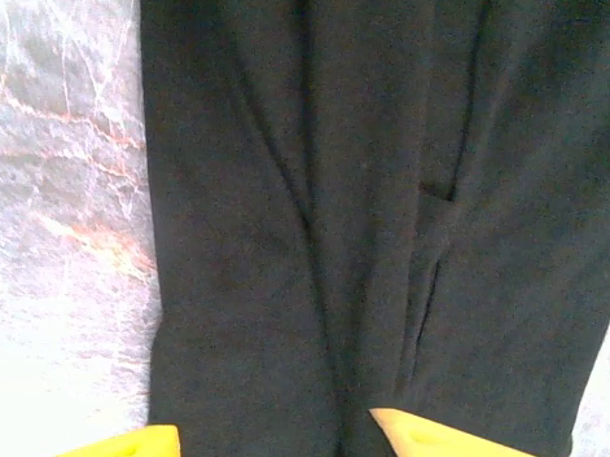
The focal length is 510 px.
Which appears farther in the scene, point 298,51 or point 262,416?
point 262,416

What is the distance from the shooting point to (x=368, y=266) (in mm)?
200

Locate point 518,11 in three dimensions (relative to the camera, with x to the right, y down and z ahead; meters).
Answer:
(0.082, -0.084, 0.206)

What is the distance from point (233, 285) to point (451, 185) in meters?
0.099

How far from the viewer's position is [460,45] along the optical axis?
20.2cm

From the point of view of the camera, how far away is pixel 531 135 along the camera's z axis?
0.219 meters

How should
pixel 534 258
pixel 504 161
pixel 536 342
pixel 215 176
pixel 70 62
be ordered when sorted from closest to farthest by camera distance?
pixel 70 62 < pixel 215 176 < pixel 504 161 < pixel 534 258 < pixel 536 342

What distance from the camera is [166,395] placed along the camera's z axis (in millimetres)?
185

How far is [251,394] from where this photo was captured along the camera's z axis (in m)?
0.201

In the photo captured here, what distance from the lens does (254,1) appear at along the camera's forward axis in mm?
162

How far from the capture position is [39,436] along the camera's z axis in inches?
6.57

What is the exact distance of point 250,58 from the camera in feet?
0.547

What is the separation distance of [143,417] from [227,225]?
7.9 cm

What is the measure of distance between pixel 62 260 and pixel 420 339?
15.4 centimetres

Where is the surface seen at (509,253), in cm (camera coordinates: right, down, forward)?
(9.2, 1.1, 23.7)

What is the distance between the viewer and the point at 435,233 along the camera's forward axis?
21.1 centimetres

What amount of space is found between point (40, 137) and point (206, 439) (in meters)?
0.129

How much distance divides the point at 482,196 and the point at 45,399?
0.186m

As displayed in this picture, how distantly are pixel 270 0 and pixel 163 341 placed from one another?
0.396ft

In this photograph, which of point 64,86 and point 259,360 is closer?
point 64,86

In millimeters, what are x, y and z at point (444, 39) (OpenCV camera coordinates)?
(52, -71, 197)

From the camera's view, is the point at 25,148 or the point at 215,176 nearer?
the point at 25,148

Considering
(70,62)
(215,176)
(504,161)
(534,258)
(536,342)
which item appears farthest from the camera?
(536,342)
